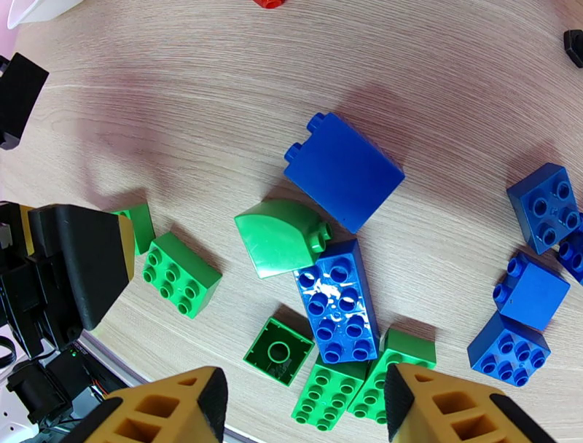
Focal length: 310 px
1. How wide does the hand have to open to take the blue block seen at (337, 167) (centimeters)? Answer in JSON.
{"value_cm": 3.8}
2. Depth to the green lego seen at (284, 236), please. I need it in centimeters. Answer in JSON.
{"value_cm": 13.2}
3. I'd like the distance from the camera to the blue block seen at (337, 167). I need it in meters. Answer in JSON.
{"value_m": 0.116}
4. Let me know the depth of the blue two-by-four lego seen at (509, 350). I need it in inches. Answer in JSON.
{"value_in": 5.0}
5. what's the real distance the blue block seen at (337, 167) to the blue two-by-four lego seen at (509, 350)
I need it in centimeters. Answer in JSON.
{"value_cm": 13.4}
